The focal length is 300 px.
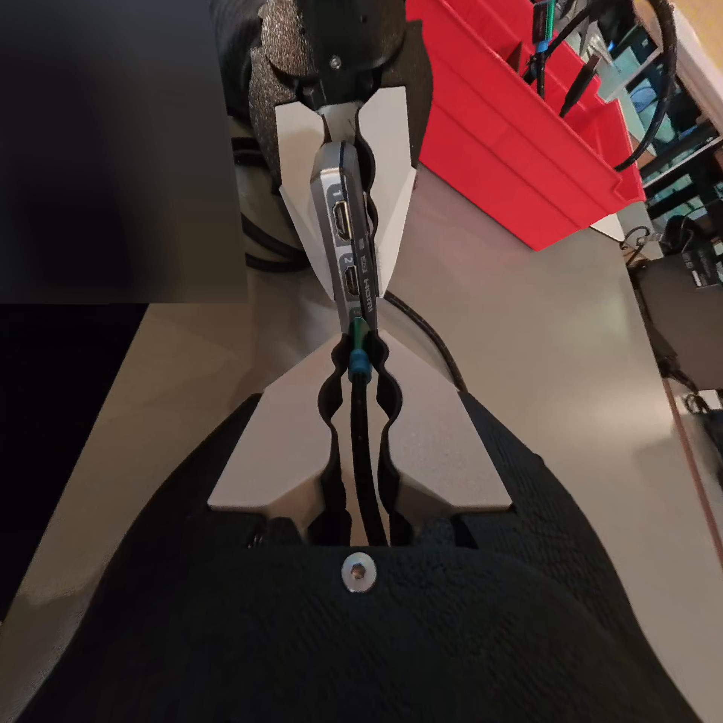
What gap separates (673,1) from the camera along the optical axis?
1.219 feet

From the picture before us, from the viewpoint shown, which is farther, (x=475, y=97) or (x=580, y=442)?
(x=580, y=442)

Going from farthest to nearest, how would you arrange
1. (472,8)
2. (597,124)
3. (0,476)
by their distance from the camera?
1. (597,124)
2. (472,8)
3. (0,476)

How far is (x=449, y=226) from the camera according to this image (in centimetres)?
31.2

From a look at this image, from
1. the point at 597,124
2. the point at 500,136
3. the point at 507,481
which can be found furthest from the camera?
the point at 597,124

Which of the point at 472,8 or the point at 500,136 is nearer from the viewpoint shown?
the point at 500,136

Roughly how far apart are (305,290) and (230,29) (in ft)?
0.562

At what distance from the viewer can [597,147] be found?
37.1 cm

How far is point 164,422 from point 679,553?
474mm

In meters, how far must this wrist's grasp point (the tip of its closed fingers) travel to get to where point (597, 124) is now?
0.473

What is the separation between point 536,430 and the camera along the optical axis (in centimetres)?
27.0

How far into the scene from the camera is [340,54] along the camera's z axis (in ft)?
0.491

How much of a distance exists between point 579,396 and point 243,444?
1.163ft

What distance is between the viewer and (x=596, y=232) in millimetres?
488

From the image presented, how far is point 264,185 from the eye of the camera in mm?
223

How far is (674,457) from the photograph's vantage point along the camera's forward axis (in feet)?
1.193

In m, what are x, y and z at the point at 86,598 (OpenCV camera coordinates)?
(-0.108, 0.093, 0.119)

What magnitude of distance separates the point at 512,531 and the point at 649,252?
76.6 cm

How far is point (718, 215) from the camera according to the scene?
1446 mm

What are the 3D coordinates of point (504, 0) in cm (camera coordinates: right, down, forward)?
(16.1, -40.6, 34.1)

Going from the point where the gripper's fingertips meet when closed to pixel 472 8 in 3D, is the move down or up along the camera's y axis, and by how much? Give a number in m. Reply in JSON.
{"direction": "up", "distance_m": 0.395}

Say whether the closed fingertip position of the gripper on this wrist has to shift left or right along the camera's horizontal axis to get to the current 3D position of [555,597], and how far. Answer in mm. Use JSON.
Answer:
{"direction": "right", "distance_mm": 31}

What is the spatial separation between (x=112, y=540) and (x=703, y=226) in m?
3.057

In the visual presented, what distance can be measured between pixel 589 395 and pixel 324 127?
1.155 ft

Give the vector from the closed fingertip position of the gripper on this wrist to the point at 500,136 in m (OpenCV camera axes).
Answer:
(0.127, -0.192, 0.124)

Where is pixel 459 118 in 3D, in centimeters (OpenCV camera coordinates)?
(8.9, -22.1, 27.5)

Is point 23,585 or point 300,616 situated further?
point 23,585
